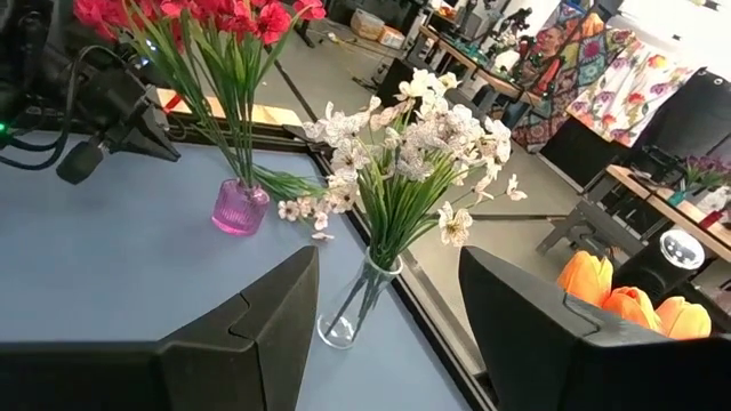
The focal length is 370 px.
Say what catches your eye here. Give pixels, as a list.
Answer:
- clear vase (346, 314)

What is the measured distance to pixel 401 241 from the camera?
0.374m

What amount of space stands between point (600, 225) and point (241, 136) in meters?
2.739

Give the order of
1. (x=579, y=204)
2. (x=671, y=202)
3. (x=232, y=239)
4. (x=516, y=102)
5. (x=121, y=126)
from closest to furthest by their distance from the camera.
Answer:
1. (x=121, y=126)
2. (x=232, y=239)
3. (x=671, y=202)
4. (x=579, y=204)
5. (x=516, y=102)

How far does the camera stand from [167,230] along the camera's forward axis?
0.496m

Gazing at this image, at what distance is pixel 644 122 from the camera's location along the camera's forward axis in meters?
3.763

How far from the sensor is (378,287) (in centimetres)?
42.5

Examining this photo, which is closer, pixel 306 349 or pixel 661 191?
pixel 306 349

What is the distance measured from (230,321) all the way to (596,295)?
25.4 centimetres

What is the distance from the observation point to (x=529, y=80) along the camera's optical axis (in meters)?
3.437

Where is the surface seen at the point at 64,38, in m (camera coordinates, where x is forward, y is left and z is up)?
(0.396, 0.323, 0.177)

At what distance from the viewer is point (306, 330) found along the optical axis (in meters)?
0.086

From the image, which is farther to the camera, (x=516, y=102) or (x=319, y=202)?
(x=516, y=102)

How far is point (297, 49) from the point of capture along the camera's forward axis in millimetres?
3916

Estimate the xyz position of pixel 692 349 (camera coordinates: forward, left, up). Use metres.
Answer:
(0.042, -0.038, -0.017)

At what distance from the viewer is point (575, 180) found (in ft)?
14.973

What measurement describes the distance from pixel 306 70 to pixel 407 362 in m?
3.426

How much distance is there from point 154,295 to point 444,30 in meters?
3.871
